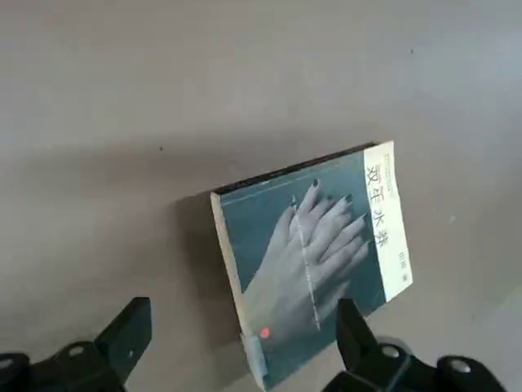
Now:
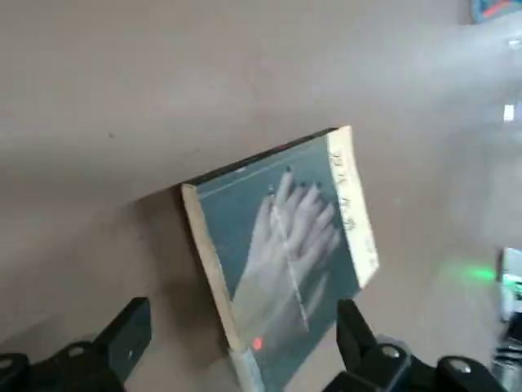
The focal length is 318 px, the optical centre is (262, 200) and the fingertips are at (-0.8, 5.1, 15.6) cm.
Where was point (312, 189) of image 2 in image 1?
[340, 202]
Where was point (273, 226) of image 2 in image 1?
[292, 233]
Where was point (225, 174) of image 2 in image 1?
[249, 185]
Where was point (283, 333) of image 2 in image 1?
[292, 329]
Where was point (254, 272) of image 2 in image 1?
[268, 271]
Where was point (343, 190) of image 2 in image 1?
[377, 205]
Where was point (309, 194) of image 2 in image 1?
[336, 207]
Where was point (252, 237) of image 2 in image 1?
[270, 241]
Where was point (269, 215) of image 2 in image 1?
[290, 223]
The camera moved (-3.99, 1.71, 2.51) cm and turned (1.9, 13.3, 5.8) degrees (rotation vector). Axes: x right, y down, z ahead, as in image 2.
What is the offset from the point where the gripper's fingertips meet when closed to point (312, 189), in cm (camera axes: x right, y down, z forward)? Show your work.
In image 1: (340, 202)
Lens distortion: small
Without the rotation = (340, 202) rotated by (-1.9, -13.3, -5.8) degrees = (265, 208)
Disparity in x = 265 - 312 = -47 px
Pixels from centre = 265 - 262 = 3 px
Depth = (focal length * move right - pixels from centre * move ahead) / disparity = (318 * (-3.99) - 3 * 2.51) / (-47) = (-1268.82 - 7.53) / (-47) = -1276.35 / (-47) = 27.2 cm
Right of the camera = (x - centre x) * depth / focal length = (312 - 262) * 27.2 / 318 = 4.3 cm
Down from the camera = (y - centre y) * depth / focal length = (189 - 200) * 27.2 / 318 = -0.9 cm
From the fingertips = (right, down, depth) - fingertips = (4.3, -0.9, 27.2) - (-0.8, 5.1, 15.6) = (5.1, -6.0, 11.6) cm
Between the fingers? no
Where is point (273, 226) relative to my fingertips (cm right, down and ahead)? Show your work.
In image 1: (292, 233)
Lens distortion: small
Without the rotation = (292, 233) rotated by (-1.9, -13.3, -5.8) degrees = (222, 244)
Disparity in x = 222 - 273 = -51 px
Pixels from centre = 222 - 262 = -40 px
Depth = (focal length * move right - pixels from centre * move ahead) / disparity = (318 * (-3.99) - (-40) * 2.51) / (-51) = (-1268.82 - (-100.4)) / (-51) = -1168.42 / (-51) = 22.9 cm
Right of the camera = (x - centre x) * depth / focal length = (273 - 262) * 22.9 / 318 = 0.8 cm
Down from the camera = (y - centre y) * depth / focal length = (226 - 200) * 22.9 / 318 = 1.9 cm
From the fingertips = (right, down, depth) - fingertips = (0.8, 1.9, 22.9) - (-0.8, 5.1, 15.6) = (1.6, -3.2, 7.3) cm
Between the fingers? no
